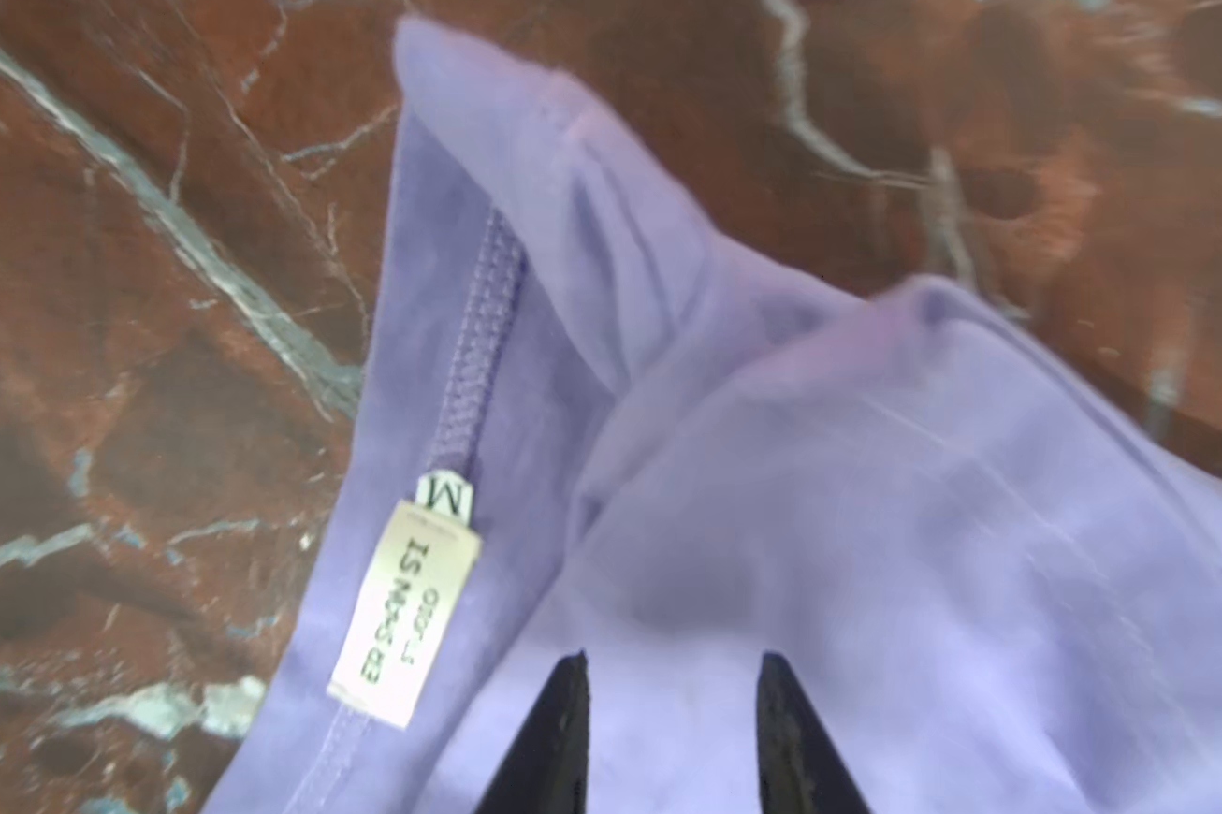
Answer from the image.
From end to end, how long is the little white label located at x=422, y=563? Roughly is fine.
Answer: 4cm
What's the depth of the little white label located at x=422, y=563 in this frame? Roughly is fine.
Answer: 12cm
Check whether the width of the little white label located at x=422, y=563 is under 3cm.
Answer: yep
